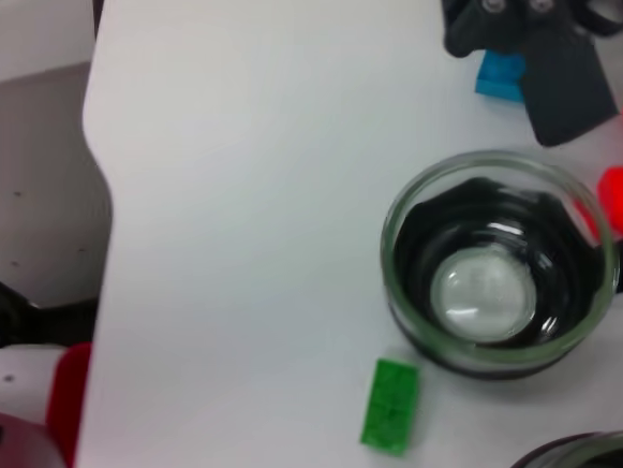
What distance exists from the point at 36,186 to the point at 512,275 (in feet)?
2.157

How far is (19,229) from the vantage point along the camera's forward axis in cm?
84.9

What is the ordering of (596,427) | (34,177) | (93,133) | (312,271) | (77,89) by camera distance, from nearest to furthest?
(596,427) < (312,271) < (93,133) < (77,89) < (34,177)

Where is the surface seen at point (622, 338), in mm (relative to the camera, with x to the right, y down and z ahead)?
(115, 39, 240)

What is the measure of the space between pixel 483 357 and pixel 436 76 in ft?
0.467

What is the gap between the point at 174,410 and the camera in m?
0.255

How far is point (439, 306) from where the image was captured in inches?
10.02

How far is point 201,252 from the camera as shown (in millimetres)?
280

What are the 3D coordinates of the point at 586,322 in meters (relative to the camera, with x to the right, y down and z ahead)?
(0.085, 0.027, 0.201)

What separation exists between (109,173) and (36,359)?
578mm

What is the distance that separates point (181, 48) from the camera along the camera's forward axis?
0.323 metres

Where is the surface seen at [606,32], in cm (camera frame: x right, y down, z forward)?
(13.0, -8.9, 28.8)

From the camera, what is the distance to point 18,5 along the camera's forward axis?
0.641m

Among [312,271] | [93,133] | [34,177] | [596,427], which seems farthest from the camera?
[34,177]

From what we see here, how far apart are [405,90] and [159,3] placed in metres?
0.137

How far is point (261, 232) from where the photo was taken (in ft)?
0.915

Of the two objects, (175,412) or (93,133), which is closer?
(175,412)

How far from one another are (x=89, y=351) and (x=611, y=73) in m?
0.645

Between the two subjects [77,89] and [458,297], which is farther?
[77,89]

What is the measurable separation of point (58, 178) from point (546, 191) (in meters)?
0.656

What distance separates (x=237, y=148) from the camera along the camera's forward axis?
0.974ft

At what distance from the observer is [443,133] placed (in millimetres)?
284
